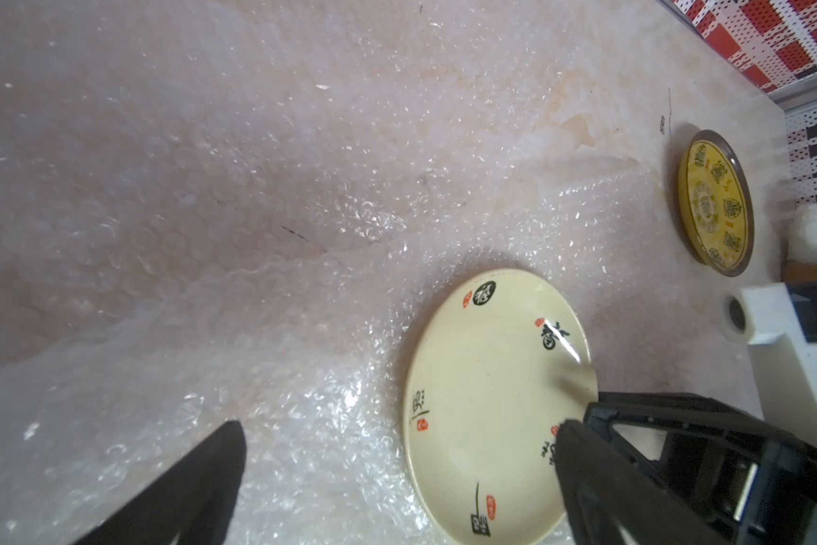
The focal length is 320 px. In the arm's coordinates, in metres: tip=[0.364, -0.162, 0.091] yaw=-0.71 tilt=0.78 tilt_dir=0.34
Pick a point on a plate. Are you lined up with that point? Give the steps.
Plate: pixel (490, 395)
Going straight down, the gripper lands at: (330, 390)
Gap right in the image: about 0.103 m
Gap up in the image: about -0.011 m
Image right, in the arm's axes = (cos(yaw), sin(yaw)) = (cos(-0.71), sin(-0.71)) = (0.758, -0.652)
Image up, in the arm's axes = (-sin(yaw), cos(yaw)) = (0.652, 0.758)
Move = gap right * image right + gap up * image up = 0.103 * (0.758, -0.652) + (-0.011) * (0.652, 0.758) = (0.071, -0.075) m
Target = tip + move = (0.364, -0.162) + (0.071, -0.075) = (0.435, -0.237) m
Length of the move = sqrt(0.071^2 + (-0.075)^2) = 0.103 m
Lined up (within 0.02 m)? 0.103 >= 0.02, so no
